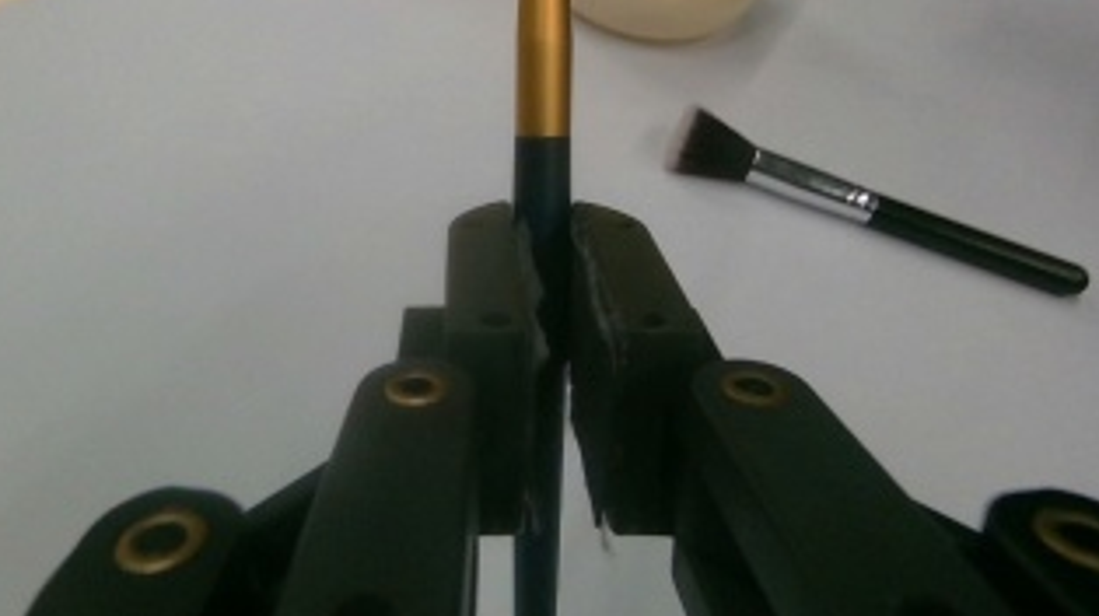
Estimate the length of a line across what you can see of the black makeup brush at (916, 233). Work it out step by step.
Physical size ≈ 14.1 cm
Edge pixels: (676, 135), (1058, 292)
Size in the image = √((1058 − 676)² + (292 − 135)²) = 413 px
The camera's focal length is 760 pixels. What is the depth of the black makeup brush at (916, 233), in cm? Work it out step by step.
Distance = focal length × physical size ÷ size in the image = 760 × 14.1 ÷ 413 = 25.9 cm
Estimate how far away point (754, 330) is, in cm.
24.3
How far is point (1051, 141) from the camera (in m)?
0.320
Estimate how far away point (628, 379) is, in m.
0.068
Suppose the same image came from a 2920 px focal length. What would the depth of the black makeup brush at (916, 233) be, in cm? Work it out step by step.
Distance = focal length × physical size ÷ size in the image = 2920 × 14.1 ÷ 413 = 99.7 cm
